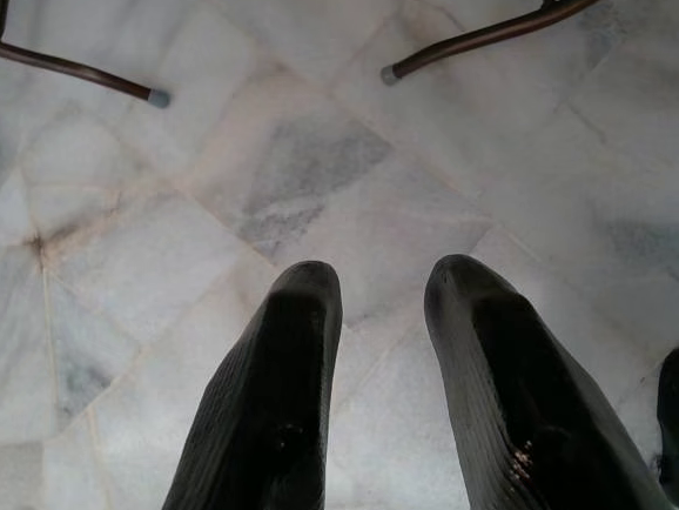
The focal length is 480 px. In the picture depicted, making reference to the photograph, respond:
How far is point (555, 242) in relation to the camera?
640 millimetres

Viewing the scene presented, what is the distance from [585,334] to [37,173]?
2.964ft

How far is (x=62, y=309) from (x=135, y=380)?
0.175 metres

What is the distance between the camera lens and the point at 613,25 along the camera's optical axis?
2.132 feet

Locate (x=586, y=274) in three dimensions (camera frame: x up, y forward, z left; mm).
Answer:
(-26, 628, -329)

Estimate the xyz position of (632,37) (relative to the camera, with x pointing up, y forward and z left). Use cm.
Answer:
(30.2, 64.4, -40.6)

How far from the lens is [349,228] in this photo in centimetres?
70.0

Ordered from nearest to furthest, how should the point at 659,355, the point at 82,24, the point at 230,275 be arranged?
the point at 659,355 → the point at 230,275 → the point at 82,24

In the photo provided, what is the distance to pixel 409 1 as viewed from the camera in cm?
73.4

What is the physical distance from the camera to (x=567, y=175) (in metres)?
0.644

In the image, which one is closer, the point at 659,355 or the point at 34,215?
the point at 659,355

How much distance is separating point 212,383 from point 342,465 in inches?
25.68

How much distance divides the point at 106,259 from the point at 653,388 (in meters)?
0.814

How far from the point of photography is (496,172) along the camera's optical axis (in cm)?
66.5

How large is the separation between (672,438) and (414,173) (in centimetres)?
47.0

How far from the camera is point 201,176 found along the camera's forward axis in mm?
758

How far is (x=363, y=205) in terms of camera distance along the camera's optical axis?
27.51 inches

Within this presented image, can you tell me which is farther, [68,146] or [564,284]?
[68,146]

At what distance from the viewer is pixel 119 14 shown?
2.733ft

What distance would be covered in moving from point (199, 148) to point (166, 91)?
128mm

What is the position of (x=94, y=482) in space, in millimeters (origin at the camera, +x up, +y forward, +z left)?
(-352, 749, 379)

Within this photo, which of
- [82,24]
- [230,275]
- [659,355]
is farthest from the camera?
[82,24]
